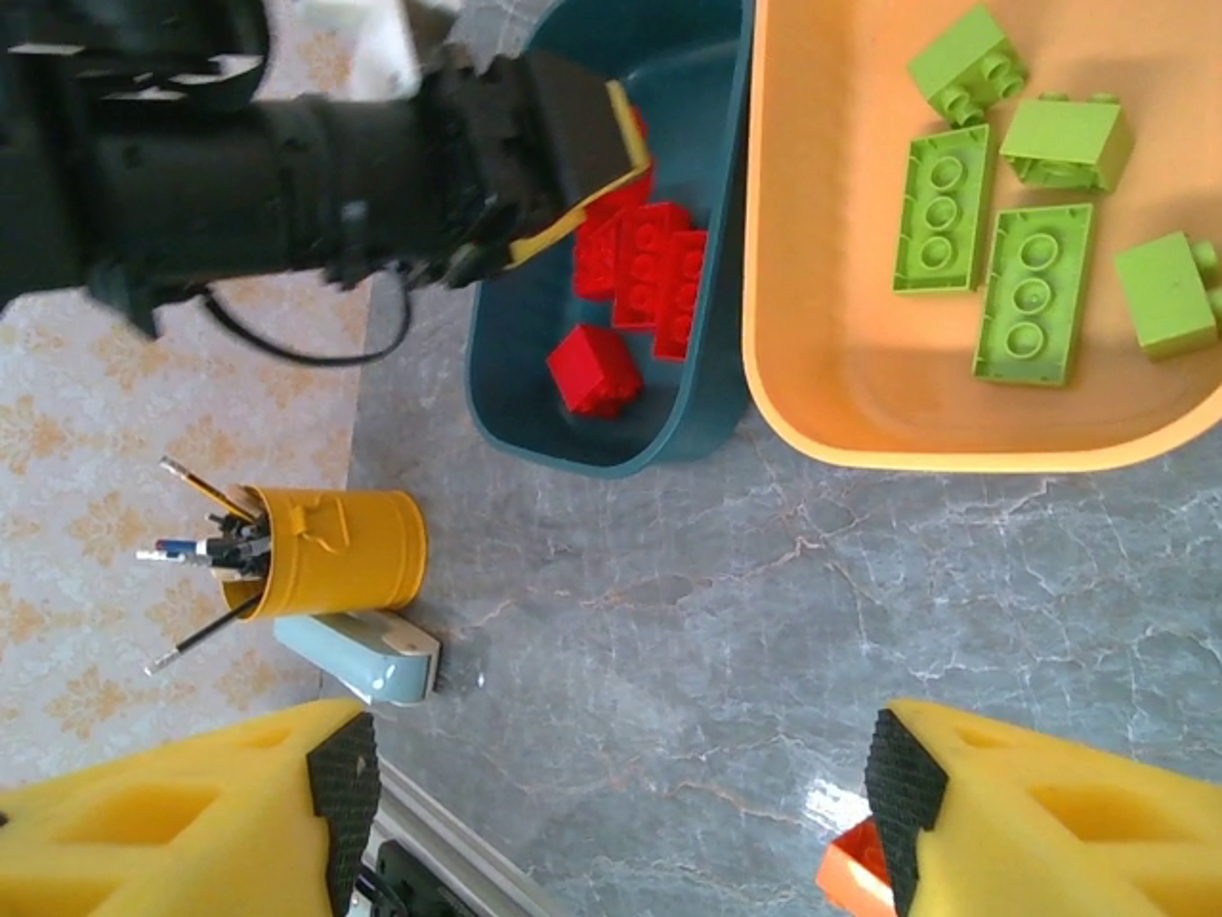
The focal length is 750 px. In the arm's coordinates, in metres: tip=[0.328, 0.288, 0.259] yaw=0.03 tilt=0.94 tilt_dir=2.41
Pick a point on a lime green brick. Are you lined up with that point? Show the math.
Lime green brick: pixel (969, 67)
Where the gripper would land if lowered straight down: (1097, 616)
Error right in the picture ≈ -0.016 m
Error up in the picture ≈ 0.199 m
Picture right, in the arm's axes = (cos(yaw), sin(yaw)) = (cos(0.03), sin(0.03)) = (1.000, 0.030)
Picture up, in the arm's axes = (-sin(yaw), cos(yaw)) = (-0.030, 1.000)
Move = error right · picture right + error up · picture up = -0.016 · (1.000, 0.030) + 0.199 · (-0.030, 1.000) = (-0.022, 0.199) m
Target = tip + move = (0.328, 0.288) + (-0.022, 0.199) = (0.306, 0.487) m
Distance to move = √((-0.022)² + 0.199²) = 0.200 m
Lined up (within 0.02 m)? 0.200 ≥ 0.02, so no
